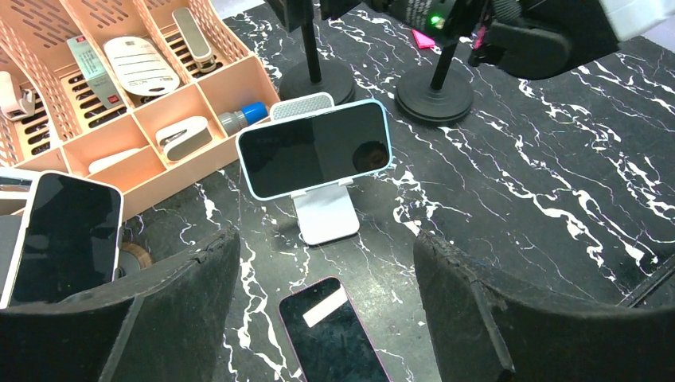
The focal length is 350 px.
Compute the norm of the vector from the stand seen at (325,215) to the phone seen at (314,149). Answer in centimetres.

9.2 cm.

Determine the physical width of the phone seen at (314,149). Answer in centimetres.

7.5 cm.

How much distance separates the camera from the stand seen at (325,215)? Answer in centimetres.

40.3 cm.

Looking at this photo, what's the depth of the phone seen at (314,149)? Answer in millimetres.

344 mm.

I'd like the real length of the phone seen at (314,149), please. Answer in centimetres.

15.2 cm.

